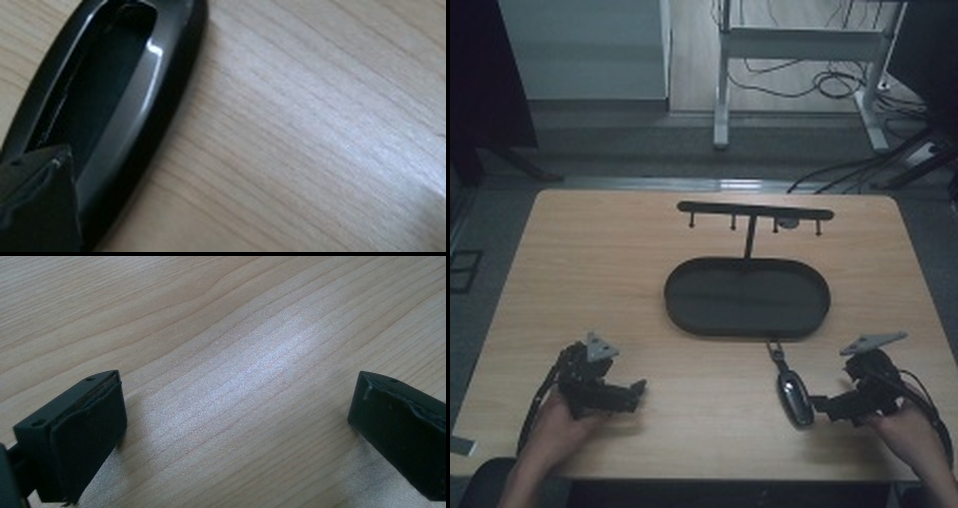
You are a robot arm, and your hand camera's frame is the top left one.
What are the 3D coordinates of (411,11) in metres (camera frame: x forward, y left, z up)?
(0.129, -0.054, 0.033)

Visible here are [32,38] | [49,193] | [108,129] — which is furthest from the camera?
[32,38]

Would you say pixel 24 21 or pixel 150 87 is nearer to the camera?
pixel 150 87

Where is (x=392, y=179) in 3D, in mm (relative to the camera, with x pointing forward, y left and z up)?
(117, -44, -14)

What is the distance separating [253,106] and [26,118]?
0.199 feet

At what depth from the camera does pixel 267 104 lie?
12.8 cm

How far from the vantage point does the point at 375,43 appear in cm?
12.8

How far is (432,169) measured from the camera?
116 mm

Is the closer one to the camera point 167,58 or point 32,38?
point 167,58

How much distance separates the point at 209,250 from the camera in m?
0.119

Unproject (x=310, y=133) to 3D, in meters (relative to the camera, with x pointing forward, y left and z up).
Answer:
(0.124, -0.024, -0.002)

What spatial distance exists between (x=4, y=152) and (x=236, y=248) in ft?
0.218

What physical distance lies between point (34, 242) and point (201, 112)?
2.62 inches

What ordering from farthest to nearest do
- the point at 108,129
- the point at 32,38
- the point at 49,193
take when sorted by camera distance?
the point at 32,38
the point at 108,129
the point at 49,193

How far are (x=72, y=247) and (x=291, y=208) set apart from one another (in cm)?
5.7

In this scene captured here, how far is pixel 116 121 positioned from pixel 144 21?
28 mm

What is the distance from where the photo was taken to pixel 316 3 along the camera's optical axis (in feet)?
0.442

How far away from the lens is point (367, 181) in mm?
118

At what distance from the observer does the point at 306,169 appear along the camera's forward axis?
121 mm

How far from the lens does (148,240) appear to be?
122 mm

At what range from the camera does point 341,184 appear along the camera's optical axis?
119 millimetres
